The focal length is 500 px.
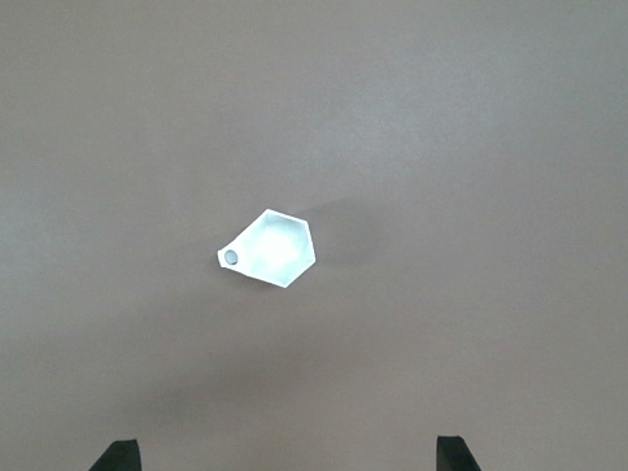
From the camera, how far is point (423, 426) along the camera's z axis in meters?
0.658

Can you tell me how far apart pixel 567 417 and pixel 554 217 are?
0.882 feet

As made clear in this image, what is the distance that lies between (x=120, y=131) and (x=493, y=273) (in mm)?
504

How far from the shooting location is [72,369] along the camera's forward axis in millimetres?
671

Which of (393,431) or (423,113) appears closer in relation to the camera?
(423,113)

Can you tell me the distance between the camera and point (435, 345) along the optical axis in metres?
0.647

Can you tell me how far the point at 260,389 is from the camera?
0.664 m

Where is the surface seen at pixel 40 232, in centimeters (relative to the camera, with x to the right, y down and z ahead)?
(-35.5, -0.3, 65.6)

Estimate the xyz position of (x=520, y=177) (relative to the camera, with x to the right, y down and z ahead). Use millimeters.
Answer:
(257, -72, 621)

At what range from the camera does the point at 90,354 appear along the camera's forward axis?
66.9 centimetres

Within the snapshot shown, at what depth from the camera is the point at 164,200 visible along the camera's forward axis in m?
0.645

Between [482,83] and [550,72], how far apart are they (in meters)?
0.083

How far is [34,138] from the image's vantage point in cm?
64.4

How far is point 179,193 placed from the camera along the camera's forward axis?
643mm

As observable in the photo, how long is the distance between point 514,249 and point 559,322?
11.4 centimetres

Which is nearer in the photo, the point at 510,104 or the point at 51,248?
the point at 510,104

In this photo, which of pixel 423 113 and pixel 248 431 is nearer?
pixel 423 113

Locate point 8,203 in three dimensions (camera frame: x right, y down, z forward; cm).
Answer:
(-39.5, -4.2, 65.4)

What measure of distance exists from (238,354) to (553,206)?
44.6 cm

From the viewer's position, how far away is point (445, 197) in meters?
0.628

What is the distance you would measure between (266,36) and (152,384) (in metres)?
0.472
